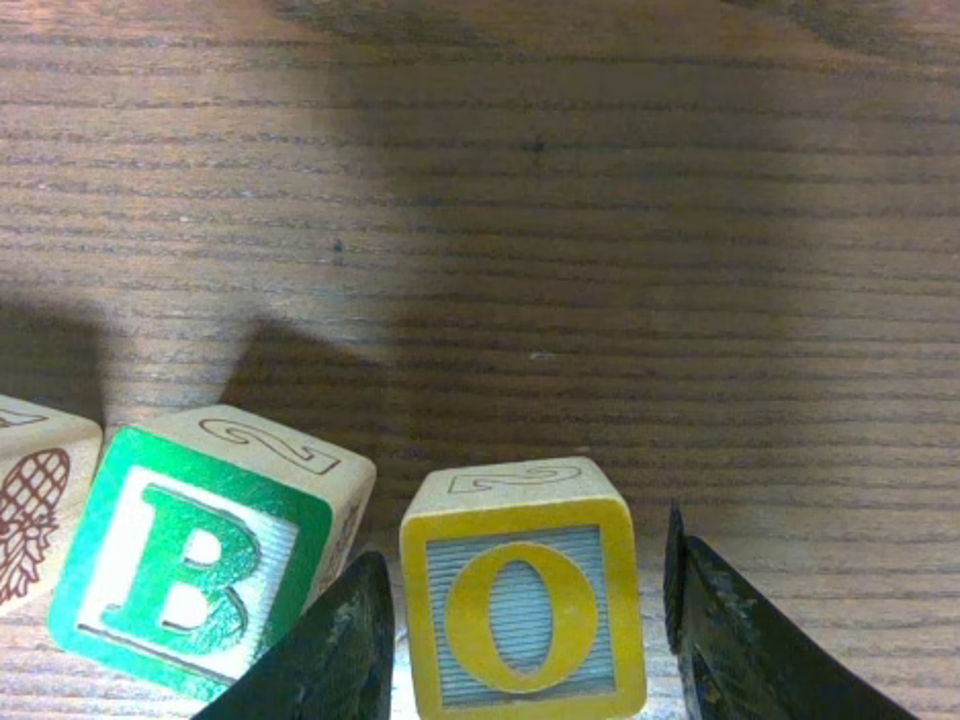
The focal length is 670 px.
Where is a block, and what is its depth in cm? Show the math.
Position in the image: (516, 528)
Edges: (407, 606), (636, 584)
Size in the image = √((636 - 407)² + (606 - 584)²) = 230 px
Physical size ≈ 2.9 cm
Distance from the camera = focal length × physical size / size in the image = 670 × 2.9 / 230 = 8.4 cm
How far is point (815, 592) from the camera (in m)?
0.116
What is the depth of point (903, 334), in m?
0.115
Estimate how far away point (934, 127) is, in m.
0.114
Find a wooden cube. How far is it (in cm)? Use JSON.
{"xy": [226, 504], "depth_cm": 8.3}
